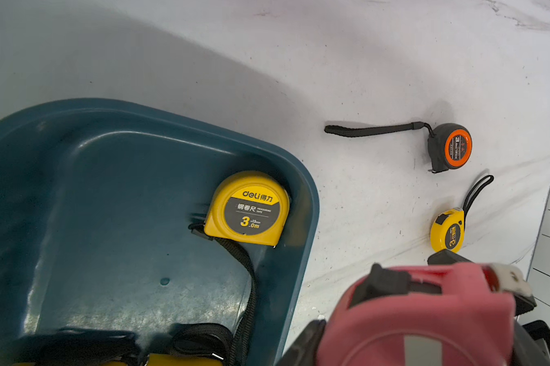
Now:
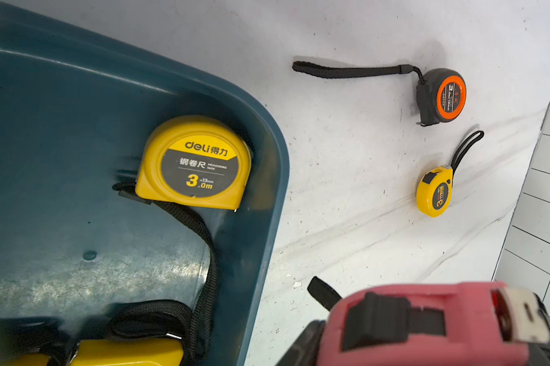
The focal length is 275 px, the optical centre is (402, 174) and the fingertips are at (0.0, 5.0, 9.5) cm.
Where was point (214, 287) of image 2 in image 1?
[252, 314]
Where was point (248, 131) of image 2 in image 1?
[288, 182]
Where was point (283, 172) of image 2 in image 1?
[314, 213]
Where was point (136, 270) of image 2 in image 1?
[195, 295]
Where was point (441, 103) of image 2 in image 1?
[449, 153]
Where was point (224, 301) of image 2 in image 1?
[260, 327]
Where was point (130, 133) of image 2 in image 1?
[203, 186]
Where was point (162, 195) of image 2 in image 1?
[222, 233]
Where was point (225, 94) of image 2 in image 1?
[272, 154]
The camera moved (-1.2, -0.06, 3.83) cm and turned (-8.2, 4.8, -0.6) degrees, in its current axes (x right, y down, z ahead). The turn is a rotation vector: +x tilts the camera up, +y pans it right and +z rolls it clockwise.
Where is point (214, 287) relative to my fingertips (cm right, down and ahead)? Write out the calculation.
Same point in image 1: (252, 314)
Lens distortion: small
Without the rotation = (252, 314) rotated by (8.2, -4.8, 0.6) degrees = (230, 271)
Parallax in x = 230 - 214 = 16 px
Pixels from centre = 230 - 402 = -172 px
Depth = (focal length · move right - pixels from centre · move ahead) / parallax = (275 · (-1.2) - (-172) · 3.83) / 16 = (-330 - (-658.76)) / 16 = 328.76 / 16 = 20.5 cm
Right of the camera ≈ -14.1 cm
Down from the camera ≈ 8.0 cm
From the fingertips = (right, down, depth) - fingertips = (-14.1, 8.0, 20.5) - (0.0, 5.0, 9.5) = (-14.1, 3.0, 11.0) cm
Is that point where the fingertips would close? no
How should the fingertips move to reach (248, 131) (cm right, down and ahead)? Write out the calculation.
Same point in image 1: (288, 182)
Lens distortion: small
Without the rotation = (288, 182) rotated by (8.2, -4.8, 0.6) degrees = (259, 141)
Parallax in x = 259 - 248 = 11 px
Pixels from centre = 259 - 402 = -143 px
Depth = (focal length · move right - pixels from centre · move ahead) / parallax = (275 · (-1.2) - (-143) · 3.83) / 11 = (-330 - (-547.69)) / 11 = 217.69 / 11 = 19.8 cm
Right of the camera ≈ -11.1 cm
Down from the camera ≈ -2.9 cm
From the fingertips = (right, down, depth) - fingertips = (-11.1, -2.9, 19.8) - (0.0, 5.0, 9.5) = (-11.1, -7.9, 10.3) cm
Is that point where the fingertips would close? no
